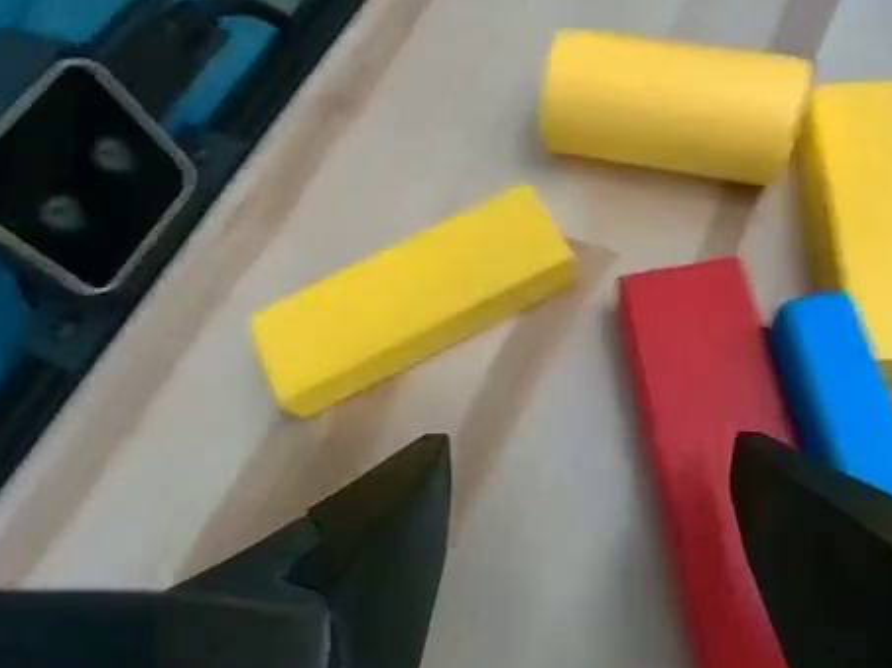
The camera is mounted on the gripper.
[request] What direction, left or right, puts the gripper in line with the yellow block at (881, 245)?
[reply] right
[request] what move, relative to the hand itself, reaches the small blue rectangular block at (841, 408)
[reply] 4.8 cm right / 0.4 cm up / 1.3 cm forward
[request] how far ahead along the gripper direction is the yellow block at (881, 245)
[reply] 4.5 cm
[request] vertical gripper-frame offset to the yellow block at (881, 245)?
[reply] 2.9 cm up
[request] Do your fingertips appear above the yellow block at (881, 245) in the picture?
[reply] no
